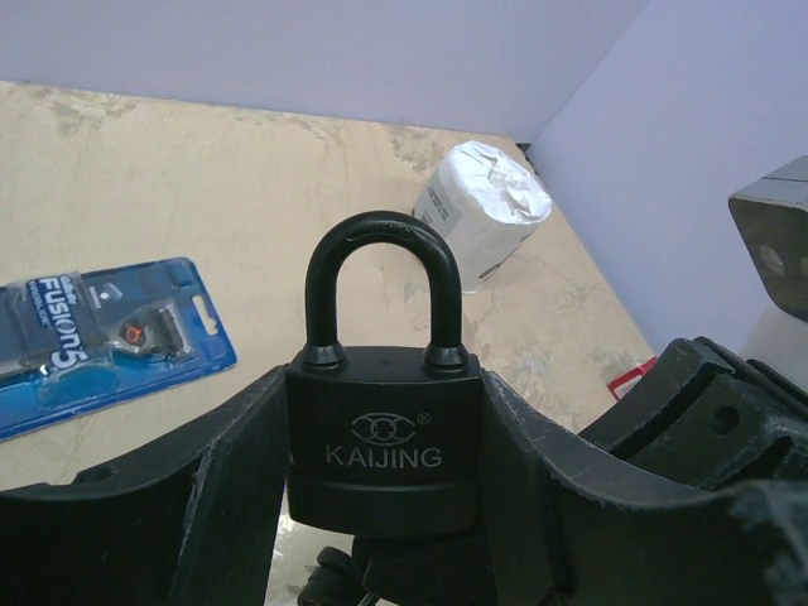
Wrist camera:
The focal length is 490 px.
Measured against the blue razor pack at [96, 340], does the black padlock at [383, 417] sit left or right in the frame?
right
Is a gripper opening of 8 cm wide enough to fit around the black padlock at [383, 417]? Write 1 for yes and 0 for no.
1
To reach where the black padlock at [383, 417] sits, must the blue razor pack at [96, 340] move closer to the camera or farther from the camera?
closer
